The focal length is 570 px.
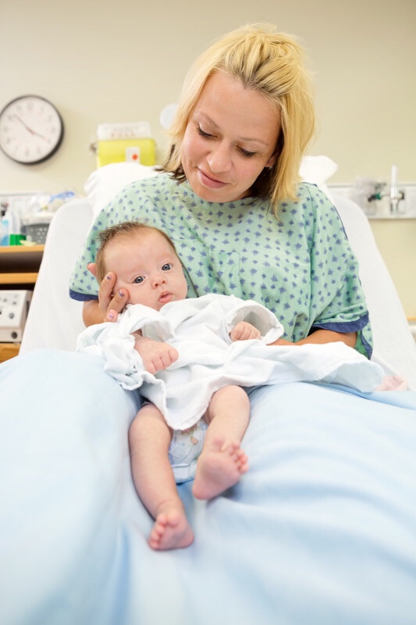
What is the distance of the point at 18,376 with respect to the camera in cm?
77

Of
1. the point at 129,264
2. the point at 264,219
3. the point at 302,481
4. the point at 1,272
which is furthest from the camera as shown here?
the point at 1,272

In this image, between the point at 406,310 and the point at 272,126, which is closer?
the point at 272,126

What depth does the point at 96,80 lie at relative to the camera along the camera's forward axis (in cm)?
318

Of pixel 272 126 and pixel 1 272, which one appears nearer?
pixel 272 126

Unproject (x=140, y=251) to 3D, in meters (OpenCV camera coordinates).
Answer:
(-0.13, -0.12, 1.10)

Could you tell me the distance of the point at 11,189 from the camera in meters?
3.23

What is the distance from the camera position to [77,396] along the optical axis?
0.73 m

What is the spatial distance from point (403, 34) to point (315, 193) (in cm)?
217

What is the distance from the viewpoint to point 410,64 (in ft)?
9.97

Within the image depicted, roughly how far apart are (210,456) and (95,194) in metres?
1.49

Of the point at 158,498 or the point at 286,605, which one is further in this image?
the point at 158,498

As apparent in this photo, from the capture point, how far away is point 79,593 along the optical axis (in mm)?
486

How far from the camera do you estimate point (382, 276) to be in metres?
1.86

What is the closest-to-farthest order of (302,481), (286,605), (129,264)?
(286,605) → (302,481) → (129,264)

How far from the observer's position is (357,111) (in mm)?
3064

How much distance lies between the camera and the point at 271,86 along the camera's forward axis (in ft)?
3.86

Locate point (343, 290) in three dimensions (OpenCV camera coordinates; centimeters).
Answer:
(33, -5, 136)

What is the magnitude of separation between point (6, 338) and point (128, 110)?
154cm

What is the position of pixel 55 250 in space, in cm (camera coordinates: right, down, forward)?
(-50, -20, 185)

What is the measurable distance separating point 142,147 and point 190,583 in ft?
8.58

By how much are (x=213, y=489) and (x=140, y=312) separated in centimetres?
41

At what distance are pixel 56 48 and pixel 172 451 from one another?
302cm
